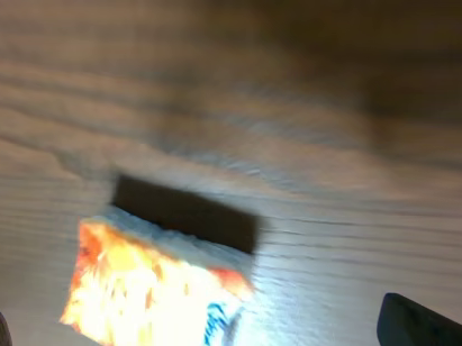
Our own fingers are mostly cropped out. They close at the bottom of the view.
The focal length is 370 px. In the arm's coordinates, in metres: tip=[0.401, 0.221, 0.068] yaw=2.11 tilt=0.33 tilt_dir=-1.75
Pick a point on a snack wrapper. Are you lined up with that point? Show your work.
Snack wrapper: pixel (161, 291)
Spot straight below the gripper: (217, 262)
Offset right in the image ≈ -0.020 m
Offset up in the image ≈ -0.010 m
Image right, in the arm's axes = (cos(yaw), sin(yaw)) = (cos(2.11), sin(2.11)) = (-0.513, 0.858)
Image up, in the arm's axes = (-sin(yaw), cos(yaw)) = (-0.858, -0.513)
Move = offset right × image right + offset up × image up = -0.020 × (-0.513, 0.858) + (-0.010) × (-0.858, -0.513) = (0.019, -0.012) m
New position = tip + move = (0.401, 0.221) + (0.019, -0.012) = (0.420, 0.209) m
Distance to move = √(0.019² + (-0.012)²) = 0.022 m
Lined up (within 0.02 m)? 0.022 ≥ 0.02, so no
